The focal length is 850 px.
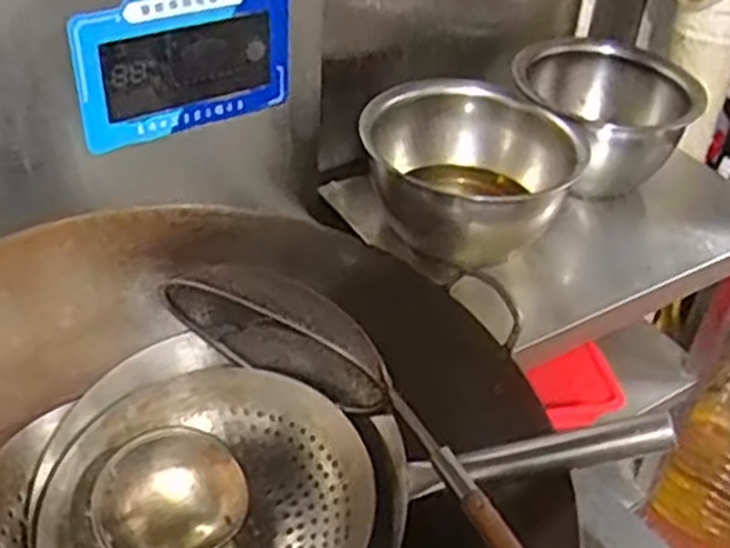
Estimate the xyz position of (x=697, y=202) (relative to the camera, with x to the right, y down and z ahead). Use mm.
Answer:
(591, -127, 1489)

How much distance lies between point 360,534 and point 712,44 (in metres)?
1.024

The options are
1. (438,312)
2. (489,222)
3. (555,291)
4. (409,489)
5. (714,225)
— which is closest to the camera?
(409,489)

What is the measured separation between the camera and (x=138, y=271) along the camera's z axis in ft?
2.828

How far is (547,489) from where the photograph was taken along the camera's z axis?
27.05 inches

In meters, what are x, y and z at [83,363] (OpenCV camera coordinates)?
(-0.271, 0.086, 0.837)

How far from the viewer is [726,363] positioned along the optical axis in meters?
1.764

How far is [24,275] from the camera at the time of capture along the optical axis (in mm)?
804

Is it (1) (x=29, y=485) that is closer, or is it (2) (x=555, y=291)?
(1) (x=29, y=485)

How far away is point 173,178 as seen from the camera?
1154mm

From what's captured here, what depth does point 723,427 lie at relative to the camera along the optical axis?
5.923 ft

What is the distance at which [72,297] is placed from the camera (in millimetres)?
833

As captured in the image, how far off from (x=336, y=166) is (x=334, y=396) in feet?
1.560

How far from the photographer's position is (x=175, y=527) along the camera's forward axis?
77.5 centimetres

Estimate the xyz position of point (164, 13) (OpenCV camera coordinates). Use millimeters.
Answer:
(-210, -275, 903)

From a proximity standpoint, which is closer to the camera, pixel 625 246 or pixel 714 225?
pixel 625 246

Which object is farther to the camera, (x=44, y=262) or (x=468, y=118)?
(x=468, y=118)

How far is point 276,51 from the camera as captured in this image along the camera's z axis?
40.26 inches

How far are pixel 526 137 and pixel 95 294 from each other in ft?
2.049

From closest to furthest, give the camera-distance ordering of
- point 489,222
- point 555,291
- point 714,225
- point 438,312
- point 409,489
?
point 409,489, point 438,312, point 489,222, point 555,291, point 714,225

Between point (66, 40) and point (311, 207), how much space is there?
0.454 m

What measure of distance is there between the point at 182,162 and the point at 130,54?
251mm

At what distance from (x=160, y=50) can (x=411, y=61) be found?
1.258 ft
